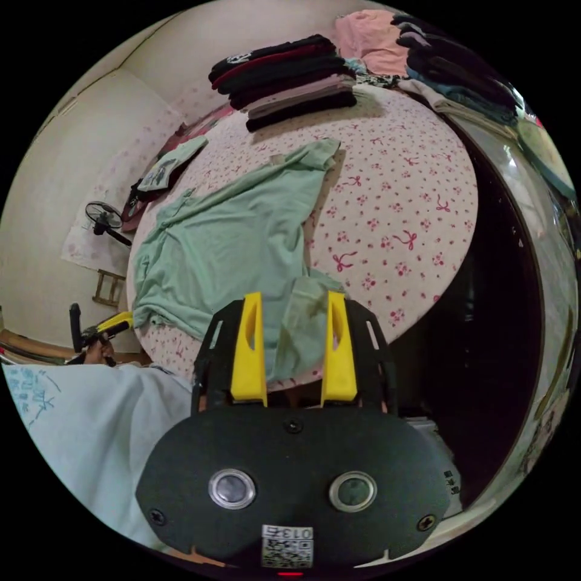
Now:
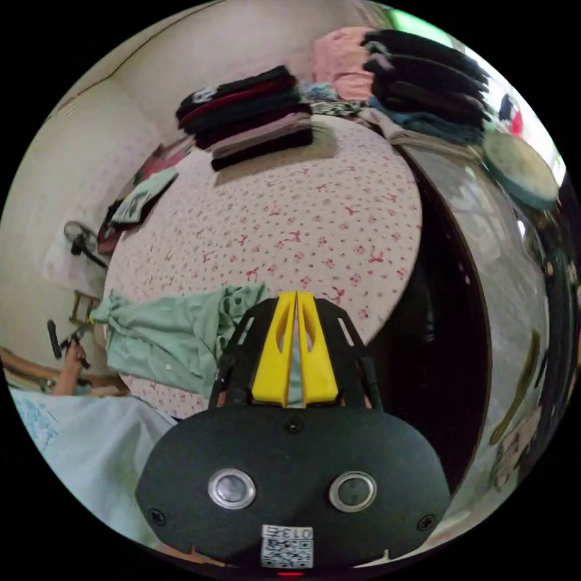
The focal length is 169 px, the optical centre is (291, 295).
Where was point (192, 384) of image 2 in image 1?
hidden
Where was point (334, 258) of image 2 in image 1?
[402, 203]
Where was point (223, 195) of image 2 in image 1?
[264, 150]
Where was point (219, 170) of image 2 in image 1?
[255, 131]
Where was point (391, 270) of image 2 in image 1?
[459, 221]
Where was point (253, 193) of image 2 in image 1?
[299, 146]
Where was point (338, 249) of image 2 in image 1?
[404, 195]
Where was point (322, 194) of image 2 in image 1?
[378, 146]
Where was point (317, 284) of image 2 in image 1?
[387, 227]
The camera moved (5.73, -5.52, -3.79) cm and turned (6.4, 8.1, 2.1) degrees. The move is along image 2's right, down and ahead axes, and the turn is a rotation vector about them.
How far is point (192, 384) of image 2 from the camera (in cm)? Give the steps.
Match in image 1: hidden, so can't triangulate
Depth ~ 25.8 cm
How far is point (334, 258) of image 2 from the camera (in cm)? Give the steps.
Match in image 1: (402, 203)
Lens distortion: too large to triangulate
Depth ~ 26.9 cm
